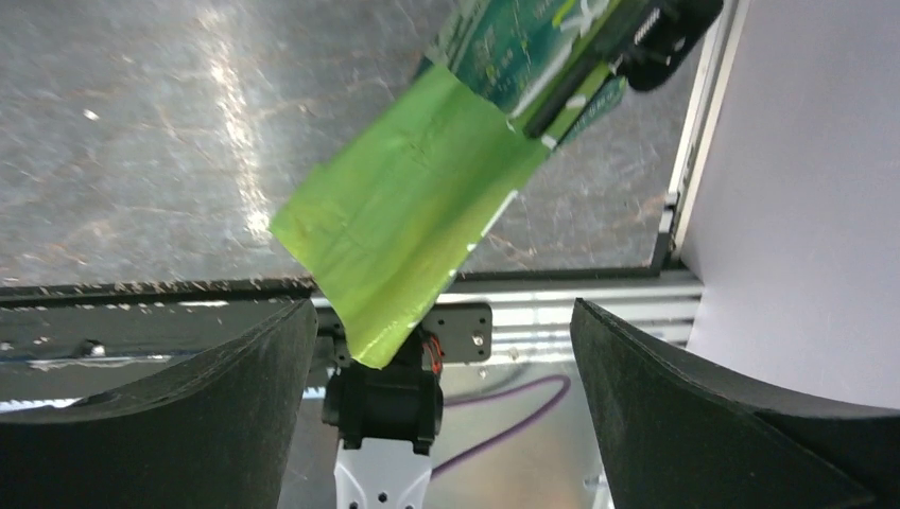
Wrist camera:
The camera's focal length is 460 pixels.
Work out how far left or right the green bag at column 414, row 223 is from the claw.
13 millimetres left.
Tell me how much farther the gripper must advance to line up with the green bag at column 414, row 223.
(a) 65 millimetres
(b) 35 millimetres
a
